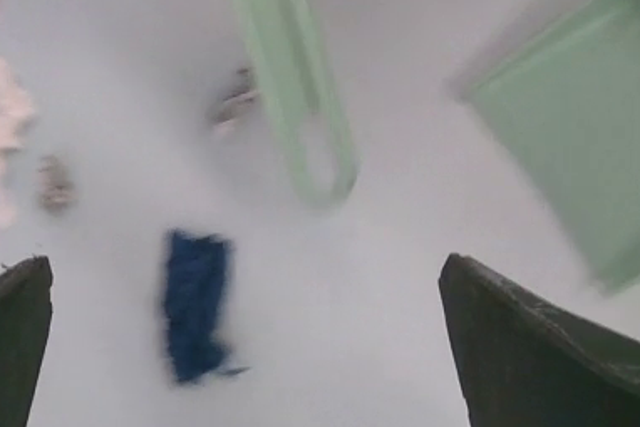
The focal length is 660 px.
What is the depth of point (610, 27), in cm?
37.0
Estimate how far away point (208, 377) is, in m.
0.481
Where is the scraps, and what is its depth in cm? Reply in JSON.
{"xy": [196, 303], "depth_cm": 47.8}
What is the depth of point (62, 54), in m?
0.586
